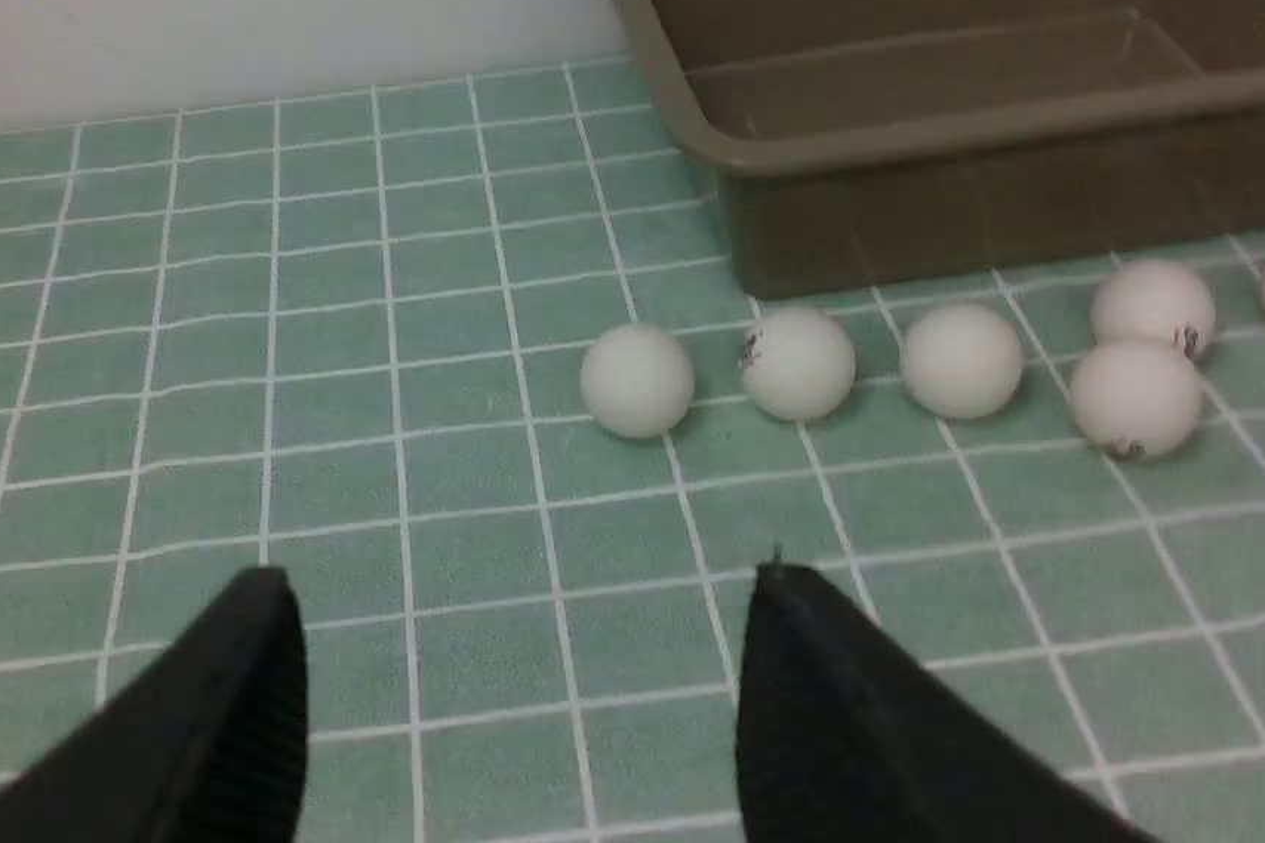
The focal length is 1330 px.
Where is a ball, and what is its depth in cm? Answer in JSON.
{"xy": [794, 356], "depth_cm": 45.1}
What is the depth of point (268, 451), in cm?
47.7
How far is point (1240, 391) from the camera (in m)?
0.457
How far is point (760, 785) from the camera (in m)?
0.112
